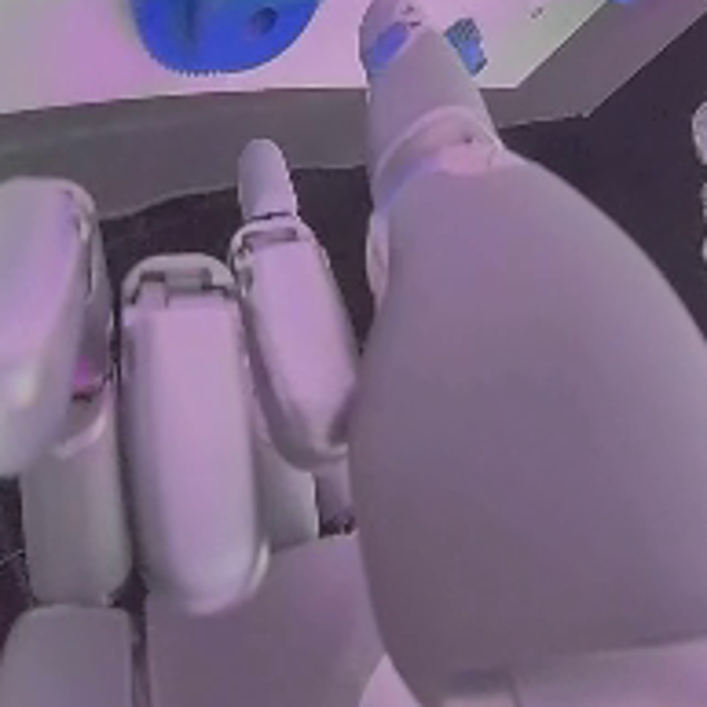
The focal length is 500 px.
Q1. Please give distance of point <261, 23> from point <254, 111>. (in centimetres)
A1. That's roughly 8.9cm.

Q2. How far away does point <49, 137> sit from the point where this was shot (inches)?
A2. Close to 5.7in.

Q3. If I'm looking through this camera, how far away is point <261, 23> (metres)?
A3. The depth is 0.117m.

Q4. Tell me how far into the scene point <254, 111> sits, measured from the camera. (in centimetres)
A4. It's 20.3cm away.

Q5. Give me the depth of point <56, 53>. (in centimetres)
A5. Depth: 11.3cm.

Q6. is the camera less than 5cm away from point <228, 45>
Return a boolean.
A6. False

